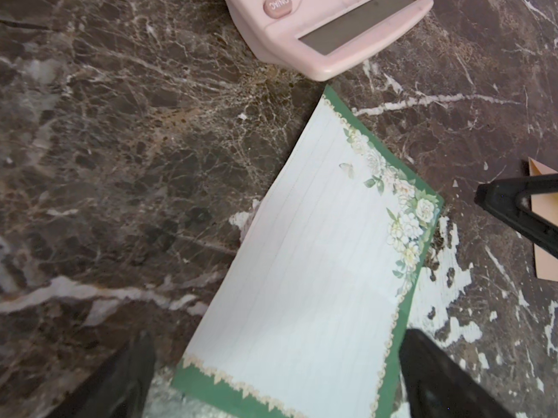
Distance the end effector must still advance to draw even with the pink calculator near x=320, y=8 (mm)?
123 mm.
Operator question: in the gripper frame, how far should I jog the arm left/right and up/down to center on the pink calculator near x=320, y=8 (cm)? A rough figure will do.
Right 3 cm / up 10 cm.
